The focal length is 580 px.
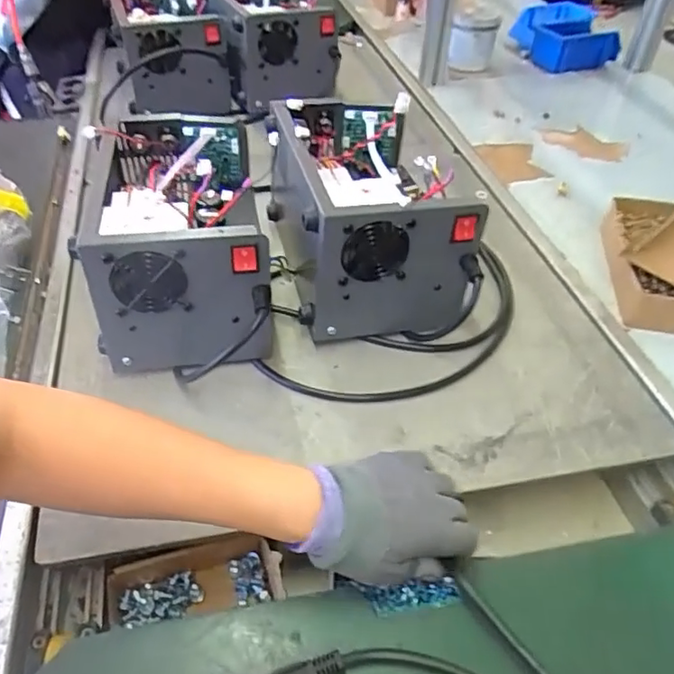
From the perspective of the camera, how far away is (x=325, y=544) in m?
0.406

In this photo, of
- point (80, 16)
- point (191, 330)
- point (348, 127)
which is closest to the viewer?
point (191, 330)

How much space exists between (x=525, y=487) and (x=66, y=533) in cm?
43.3

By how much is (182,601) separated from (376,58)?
3.486 feet

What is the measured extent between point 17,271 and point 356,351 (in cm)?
41.2

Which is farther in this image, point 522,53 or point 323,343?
point 522,53

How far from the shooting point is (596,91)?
1.117 metres

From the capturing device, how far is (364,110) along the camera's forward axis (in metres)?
0.746

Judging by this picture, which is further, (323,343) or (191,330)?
(323,343)

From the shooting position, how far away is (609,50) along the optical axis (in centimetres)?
124.6

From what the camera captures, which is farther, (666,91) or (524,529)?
(666,91)

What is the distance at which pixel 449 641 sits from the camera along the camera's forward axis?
42.1 cm

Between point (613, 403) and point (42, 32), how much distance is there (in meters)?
1.410

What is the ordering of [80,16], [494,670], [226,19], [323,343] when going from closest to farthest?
1. [494,670]
2. [323,343]
3. [226,19]
4. [80,16]

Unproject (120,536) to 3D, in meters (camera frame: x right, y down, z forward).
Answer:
(-0.182, 0.167, 0.476)

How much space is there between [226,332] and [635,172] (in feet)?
2.859

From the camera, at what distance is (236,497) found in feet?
1.311

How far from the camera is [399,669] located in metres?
0.411

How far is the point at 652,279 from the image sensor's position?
0.692 metres

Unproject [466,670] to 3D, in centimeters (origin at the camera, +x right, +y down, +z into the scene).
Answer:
(8.9, 23.2, 41.0)

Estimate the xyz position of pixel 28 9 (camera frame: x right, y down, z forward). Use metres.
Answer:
(-0.636, -0.674, 1.165)

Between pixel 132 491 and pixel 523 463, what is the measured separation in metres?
0.362

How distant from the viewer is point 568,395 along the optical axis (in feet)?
2.008
